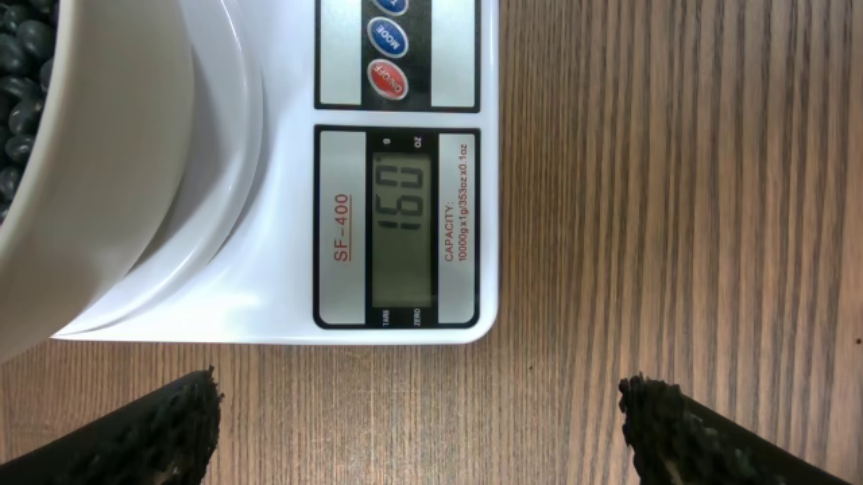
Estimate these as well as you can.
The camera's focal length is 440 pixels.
[request] Could you estimate how far the display at (402, 208) is from the fingertips of the gripper? [cm] Roughly is fine. Number only.
[reply] 7
[request] How far sideways must you move the gripper to be aligned with the bowl at (103, 174)? [cm] Roughly is fine. Number only. Positive means left.
[reply] 6
[request] I need to center on the scale at (325, 244). Shift left or right?
[reply] left
[request] Along the approach vector, what's the offset from the TCP to the scale at (325, 244)? [cm] Roughly is fine. Number only.
[reply] 6
